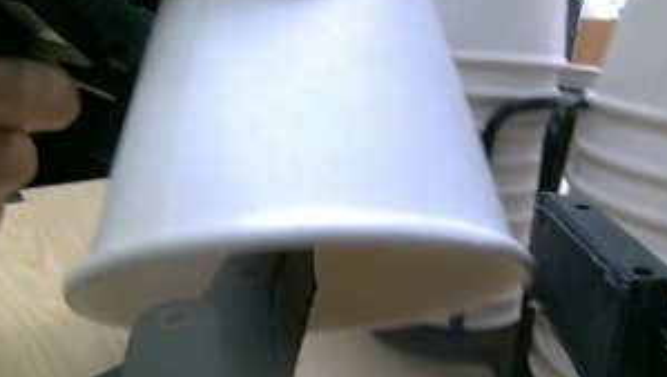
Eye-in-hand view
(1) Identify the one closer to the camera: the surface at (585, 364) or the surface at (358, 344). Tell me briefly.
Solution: Pretty sure it's the surface at (585, 364).
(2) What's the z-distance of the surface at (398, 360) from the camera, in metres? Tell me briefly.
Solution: It's 0.231 meters away.
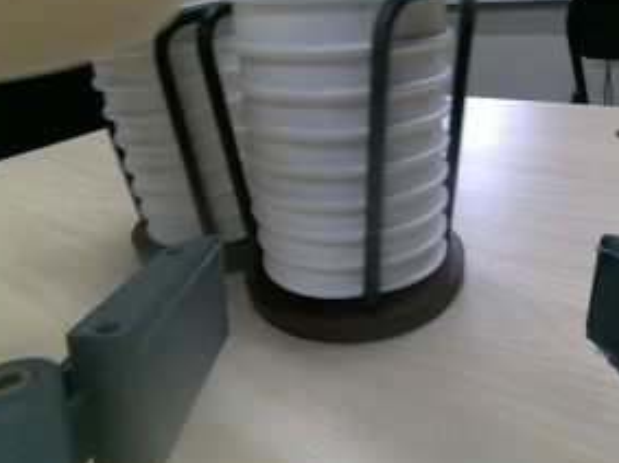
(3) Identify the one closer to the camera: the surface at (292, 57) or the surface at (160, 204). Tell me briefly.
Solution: Pretty sure it's the surface at (292, 57).
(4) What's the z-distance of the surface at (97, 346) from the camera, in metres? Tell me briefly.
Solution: It's 0.067 meters away.
